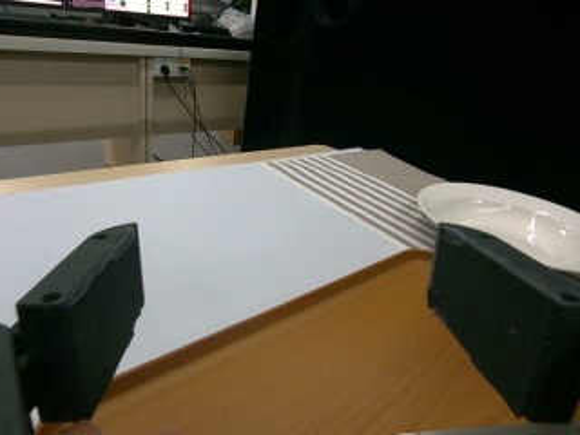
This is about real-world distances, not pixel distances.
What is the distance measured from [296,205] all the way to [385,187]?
176mm

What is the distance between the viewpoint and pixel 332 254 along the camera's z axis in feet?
1.359

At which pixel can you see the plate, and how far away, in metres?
[524,222], 0.509 metres

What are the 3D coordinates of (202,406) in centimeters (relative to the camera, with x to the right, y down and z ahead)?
(-5.2, 11.1, 22.5)

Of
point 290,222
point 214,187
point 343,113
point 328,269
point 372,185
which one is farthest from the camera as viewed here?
point 343,113

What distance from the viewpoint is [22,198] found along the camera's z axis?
41.6 cm

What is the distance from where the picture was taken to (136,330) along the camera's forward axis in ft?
0.895

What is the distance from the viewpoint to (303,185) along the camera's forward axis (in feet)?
1.885

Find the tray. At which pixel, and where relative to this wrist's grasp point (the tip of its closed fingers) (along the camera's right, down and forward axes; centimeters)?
(323,363), offset (2.4, 9.3, 15.9)

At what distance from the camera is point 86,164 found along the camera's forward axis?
1.912 metres

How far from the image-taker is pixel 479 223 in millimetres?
512

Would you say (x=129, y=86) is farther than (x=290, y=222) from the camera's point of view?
Yes

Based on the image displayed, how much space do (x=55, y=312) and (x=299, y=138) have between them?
1.446 metres

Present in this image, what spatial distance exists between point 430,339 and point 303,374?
0.367 feet

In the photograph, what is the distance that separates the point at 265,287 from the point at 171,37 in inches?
61.02

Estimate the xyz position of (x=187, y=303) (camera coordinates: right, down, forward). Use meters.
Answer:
(-0.082, 0.069, 0.309)

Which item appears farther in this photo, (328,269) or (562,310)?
(328,269)

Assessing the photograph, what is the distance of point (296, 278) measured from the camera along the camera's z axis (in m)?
0.366

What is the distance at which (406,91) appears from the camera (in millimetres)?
1081
